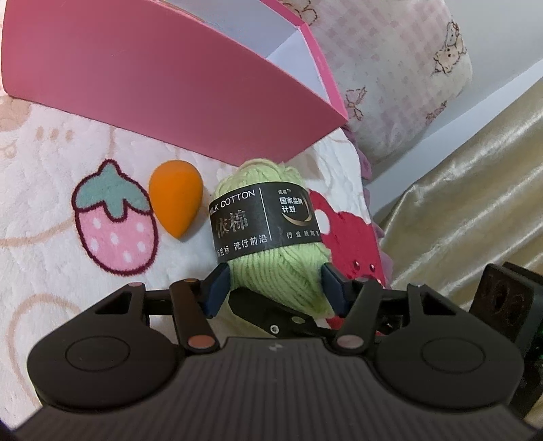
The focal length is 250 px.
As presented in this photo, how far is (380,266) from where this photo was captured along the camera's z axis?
1.249 feet

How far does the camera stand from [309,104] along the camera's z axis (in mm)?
181

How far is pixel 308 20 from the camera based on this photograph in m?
0.292

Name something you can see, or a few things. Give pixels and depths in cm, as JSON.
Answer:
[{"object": "pink box", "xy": [163, 85], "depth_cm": 14.2}, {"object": "gold curtain", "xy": [468, 204], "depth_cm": 54.0}, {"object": "green yarn ball", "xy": [272, 234], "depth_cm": 13.9}, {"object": "orange egg-shaped sponge", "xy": [175, 207], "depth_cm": 16.8}]

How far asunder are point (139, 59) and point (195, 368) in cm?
16.1

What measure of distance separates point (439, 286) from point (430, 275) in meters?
0.046

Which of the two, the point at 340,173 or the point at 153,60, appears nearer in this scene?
the point at 153,60

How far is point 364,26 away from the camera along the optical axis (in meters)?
0.290

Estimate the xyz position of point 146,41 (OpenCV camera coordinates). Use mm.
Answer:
(-72, -102, 107)

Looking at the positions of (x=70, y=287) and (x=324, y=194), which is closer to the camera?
(x=70, y=287)

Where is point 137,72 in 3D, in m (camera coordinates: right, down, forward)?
(-0.085, -0.093, 0.125)

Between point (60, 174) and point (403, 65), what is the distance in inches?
19.59

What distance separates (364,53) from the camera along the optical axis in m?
0.323

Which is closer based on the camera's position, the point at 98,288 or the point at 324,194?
the point at 98,288

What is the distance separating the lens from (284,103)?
0.580 feet

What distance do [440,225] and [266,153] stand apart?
0.611 meters

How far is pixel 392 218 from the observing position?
64.4 cm

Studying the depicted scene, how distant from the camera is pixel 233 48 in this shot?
127mm
